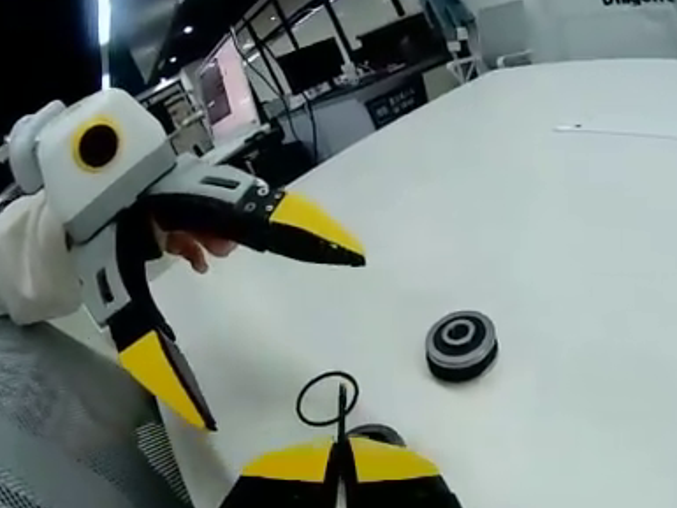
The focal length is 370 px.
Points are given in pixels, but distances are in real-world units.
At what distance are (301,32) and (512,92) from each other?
14.591ft

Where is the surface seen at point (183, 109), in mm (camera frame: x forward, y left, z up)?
(4567, 2123, 2010)

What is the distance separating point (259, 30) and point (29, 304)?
5.57m

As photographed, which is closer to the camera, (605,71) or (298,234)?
(298,234)

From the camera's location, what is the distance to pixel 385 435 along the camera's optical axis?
16.5 cm

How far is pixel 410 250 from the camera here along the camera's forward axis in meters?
0.34

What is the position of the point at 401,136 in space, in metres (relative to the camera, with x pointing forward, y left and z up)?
(0.698, -0.124, 0.231)

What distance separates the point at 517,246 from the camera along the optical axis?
274mm

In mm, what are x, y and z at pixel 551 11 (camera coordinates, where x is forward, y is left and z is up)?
(1636, -1300, 1486)

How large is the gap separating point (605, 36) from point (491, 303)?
109.7 cm

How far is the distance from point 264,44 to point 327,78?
111.95 inches

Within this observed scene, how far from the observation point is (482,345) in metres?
0.19

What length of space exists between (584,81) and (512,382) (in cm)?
72.0

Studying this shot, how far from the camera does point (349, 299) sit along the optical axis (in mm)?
312

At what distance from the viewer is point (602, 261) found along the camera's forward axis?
21.6 cm

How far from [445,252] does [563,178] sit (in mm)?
159

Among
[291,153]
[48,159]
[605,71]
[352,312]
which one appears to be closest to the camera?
[48,159]

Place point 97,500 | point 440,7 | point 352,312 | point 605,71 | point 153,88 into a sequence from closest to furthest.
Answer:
point 97,500 < point 352,312 < point 605,71 < point 440,7 < point 153,88

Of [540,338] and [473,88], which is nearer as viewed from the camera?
[540,338]

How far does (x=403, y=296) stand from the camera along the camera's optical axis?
0.937ft

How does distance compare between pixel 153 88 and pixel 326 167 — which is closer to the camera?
pixel 326 167

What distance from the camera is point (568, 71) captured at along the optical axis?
0.70m

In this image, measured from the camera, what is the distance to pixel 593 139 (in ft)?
1.21
